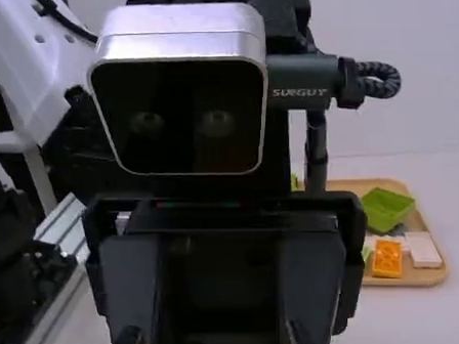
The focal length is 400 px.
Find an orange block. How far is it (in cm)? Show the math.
Location: (387, 257)
Opposite edges: (373, 257), (400, 259)
Size in the image = sqrt((400 - 373)**2 + (259 - 257)**2) = 27 px
Physical size ~ 3.3 cm
Depth = focal length * physical size / size in the image = 400 * 3.3 / 27 = 48.9 cm
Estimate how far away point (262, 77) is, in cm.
9.4
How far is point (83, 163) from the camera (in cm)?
23.0
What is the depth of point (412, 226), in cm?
58.5
